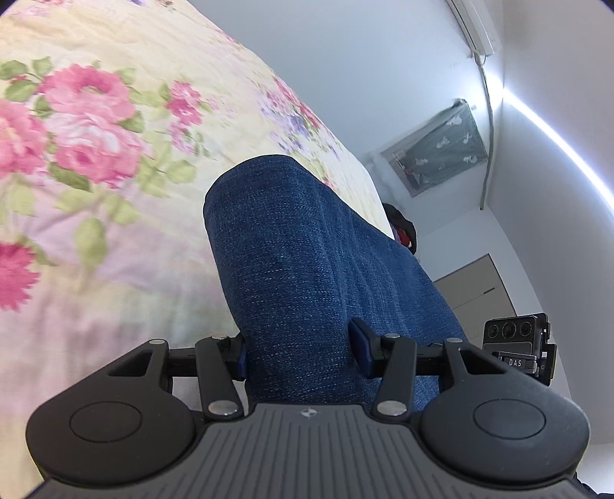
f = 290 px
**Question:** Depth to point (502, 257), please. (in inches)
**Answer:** Approx. 120.0 inches.

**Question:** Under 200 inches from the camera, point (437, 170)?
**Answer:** Yes.

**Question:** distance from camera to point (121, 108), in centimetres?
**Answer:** Approx. 27.3 centimetres.

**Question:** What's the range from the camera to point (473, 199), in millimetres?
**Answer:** Approx. 3363 millimetres.

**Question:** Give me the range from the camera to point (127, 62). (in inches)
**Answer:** Approx. 11.9 inches.

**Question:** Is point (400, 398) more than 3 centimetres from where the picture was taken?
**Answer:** Yes.

